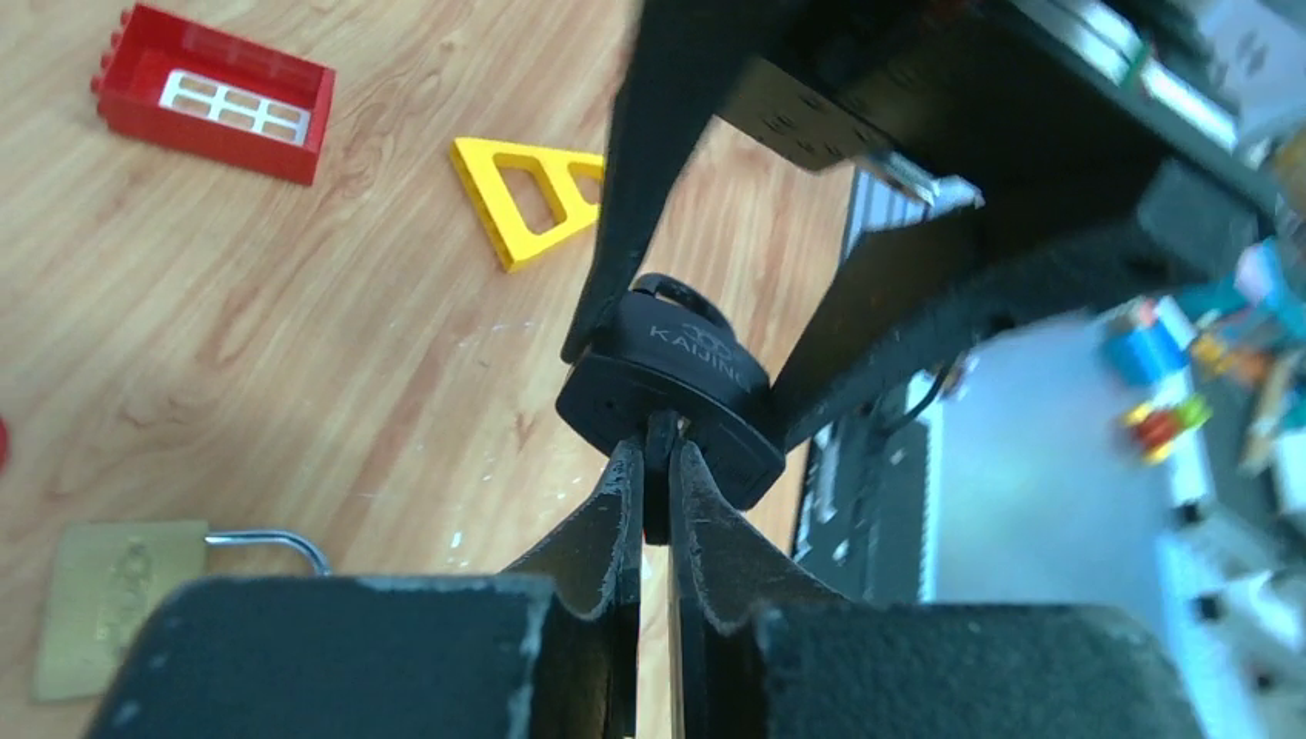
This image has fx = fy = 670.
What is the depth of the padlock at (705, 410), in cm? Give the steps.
Physical size ~ 5.6 cm
Endpoints: (595, 335), (783, 463)
Apparent size = sqrt((783 - 595)**2 + (463 - 335)**2) = 227 px
Distance from the camera = focal length * physical size / apparent size = 670 * 5.6 / 227 = 16.5 cm
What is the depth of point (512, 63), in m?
0.51
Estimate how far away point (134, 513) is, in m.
0.29
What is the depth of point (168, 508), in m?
0.30
